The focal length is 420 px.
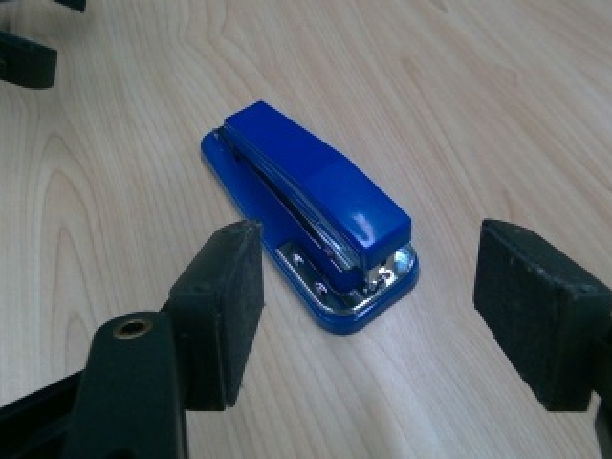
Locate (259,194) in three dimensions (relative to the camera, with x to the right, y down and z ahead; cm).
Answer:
(-2.3, -1.8, 21.2)

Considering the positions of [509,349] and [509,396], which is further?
[509,396]

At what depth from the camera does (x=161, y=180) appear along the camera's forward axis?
23.5cm

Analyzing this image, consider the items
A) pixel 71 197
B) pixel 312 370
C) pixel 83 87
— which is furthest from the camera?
pixel 83 87

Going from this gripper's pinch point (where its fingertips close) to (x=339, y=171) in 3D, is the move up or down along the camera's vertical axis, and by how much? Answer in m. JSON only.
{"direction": "up", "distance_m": 0.029}

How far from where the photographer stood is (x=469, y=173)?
228 millimetres

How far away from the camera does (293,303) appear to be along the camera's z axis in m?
0.197

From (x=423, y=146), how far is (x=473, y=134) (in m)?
0.032

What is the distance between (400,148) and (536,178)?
78 millimetres

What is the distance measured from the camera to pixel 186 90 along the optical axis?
0.267 metres

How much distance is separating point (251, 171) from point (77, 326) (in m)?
0.108

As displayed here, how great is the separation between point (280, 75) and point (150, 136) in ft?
0.293

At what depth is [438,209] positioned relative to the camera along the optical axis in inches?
8.56

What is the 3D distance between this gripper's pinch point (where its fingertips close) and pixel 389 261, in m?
0.081

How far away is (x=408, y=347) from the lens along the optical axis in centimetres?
18.4

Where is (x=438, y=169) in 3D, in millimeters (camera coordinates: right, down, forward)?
(75, -34, 230)

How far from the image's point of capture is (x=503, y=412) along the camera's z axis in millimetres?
169

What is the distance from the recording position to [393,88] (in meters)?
0.261

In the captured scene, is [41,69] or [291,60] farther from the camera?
[291,60]

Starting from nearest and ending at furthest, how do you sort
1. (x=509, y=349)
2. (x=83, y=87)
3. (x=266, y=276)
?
1. (x=509, y=349)
2. (x=266, y=276)
3. (x=83, y=87)

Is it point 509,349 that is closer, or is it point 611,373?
point 611,373

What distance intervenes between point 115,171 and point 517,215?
0.221 meters

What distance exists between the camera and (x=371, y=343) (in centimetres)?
18.6

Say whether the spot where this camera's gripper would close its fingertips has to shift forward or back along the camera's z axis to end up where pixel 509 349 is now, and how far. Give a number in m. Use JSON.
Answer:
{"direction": "back", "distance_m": 0.027}

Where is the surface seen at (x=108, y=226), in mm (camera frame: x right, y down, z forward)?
(-101, -2, 222)

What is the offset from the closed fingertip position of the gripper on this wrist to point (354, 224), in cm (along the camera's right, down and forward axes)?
(0.0, -0.8, 3.8)

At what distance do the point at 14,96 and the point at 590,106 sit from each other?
36.1 centimetres
